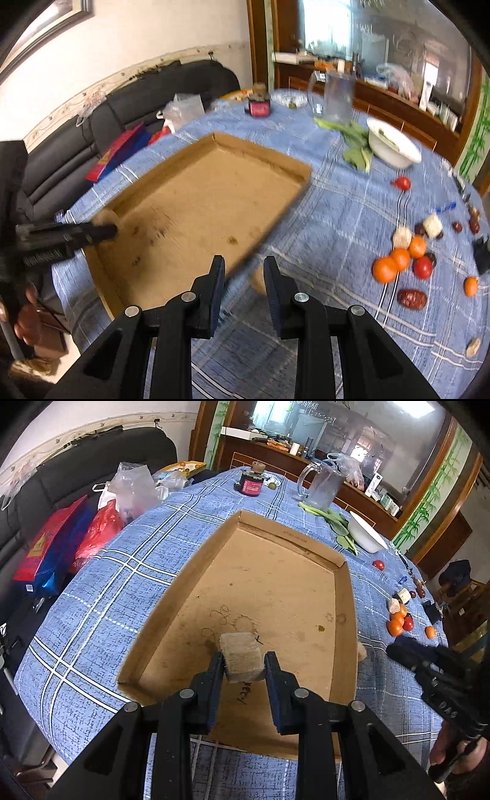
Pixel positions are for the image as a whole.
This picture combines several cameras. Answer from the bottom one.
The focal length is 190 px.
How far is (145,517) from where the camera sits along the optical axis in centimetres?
26.3

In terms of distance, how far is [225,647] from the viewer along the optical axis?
11.2 cm

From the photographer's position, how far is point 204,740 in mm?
133

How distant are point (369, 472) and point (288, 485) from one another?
0.698 meters

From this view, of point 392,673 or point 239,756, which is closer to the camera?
point 239,756

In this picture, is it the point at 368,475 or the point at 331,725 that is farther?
the point at 368,475

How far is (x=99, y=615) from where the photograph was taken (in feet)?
0.527

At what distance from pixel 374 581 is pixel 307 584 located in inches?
8.46

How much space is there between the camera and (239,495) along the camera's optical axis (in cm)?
39.8

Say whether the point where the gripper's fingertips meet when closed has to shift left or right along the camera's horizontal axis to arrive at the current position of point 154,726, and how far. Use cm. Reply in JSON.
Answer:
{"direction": "left", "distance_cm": 3.8}

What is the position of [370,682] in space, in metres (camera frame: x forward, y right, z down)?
(0.207, 0.179, 0.105)

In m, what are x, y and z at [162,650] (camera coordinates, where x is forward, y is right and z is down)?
(0.168, -0.080, 0.042)

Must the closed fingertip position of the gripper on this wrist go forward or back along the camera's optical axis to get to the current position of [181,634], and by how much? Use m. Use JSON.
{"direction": "forward", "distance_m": 0.051}

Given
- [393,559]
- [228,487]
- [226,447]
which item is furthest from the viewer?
[226,447]

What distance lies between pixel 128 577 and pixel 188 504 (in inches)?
7.61

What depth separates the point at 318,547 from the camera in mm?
292

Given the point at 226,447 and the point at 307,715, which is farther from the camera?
the point at 226,447

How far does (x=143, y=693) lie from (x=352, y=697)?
20.0 centimetres

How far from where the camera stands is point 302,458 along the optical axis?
0.795 metres

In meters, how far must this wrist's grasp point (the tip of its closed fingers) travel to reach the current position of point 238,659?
0.022

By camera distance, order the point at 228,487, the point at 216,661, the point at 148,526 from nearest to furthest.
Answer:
the point at 216,661 < the point at 148,526 < the point at 228,487

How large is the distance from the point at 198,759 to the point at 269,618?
0.169m

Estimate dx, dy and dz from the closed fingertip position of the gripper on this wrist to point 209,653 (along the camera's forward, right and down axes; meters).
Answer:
(0.048, -0.034, 0.010)

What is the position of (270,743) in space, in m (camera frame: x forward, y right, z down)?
(0.140, 0.024, 0.125)

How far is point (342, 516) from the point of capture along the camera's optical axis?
50.4cm

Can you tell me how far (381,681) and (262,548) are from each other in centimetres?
28.4

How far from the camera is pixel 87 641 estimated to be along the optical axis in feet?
0.459
